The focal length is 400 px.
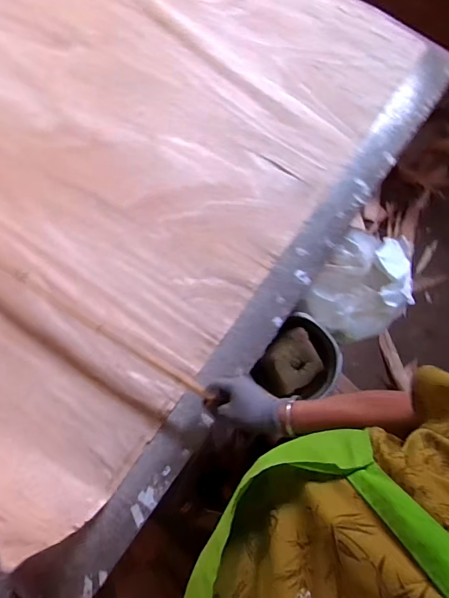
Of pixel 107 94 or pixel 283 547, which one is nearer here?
pixel 283 547

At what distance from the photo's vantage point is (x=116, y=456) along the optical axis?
2.127ft

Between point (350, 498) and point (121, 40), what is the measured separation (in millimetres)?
953

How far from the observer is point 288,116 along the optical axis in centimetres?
79.2

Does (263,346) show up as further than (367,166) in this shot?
No

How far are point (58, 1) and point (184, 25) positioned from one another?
0.279 m

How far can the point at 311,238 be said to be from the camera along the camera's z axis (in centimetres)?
76.0

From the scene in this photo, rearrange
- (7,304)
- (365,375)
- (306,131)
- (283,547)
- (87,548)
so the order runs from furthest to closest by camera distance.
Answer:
(365,375), (306,131), (7,304), (87,548), (283,547)

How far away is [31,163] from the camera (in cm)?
79.1

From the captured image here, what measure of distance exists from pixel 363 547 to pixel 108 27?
1.020 m

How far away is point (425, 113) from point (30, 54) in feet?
2.743

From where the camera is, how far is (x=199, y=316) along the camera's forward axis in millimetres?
706

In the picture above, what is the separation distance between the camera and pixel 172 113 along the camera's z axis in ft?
2.653

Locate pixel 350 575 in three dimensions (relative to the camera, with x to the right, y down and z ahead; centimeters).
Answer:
(7.5, 16.6, 23.9)

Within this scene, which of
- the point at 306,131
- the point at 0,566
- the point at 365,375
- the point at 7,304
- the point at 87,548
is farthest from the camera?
the point at 365,375

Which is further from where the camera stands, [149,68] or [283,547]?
[149,68]

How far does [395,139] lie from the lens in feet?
2.664

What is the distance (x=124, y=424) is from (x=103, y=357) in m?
0.121

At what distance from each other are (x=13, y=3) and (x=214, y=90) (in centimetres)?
49.2

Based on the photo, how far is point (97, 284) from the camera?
711 millimetres

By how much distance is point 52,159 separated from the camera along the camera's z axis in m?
0.795

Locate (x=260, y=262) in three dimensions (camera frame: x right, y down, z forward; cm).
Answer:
(6.6, -6.8, 73.6)

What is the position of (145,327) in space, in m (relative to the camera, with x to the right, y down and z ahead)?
(-0.137, 0.050, 0.693)
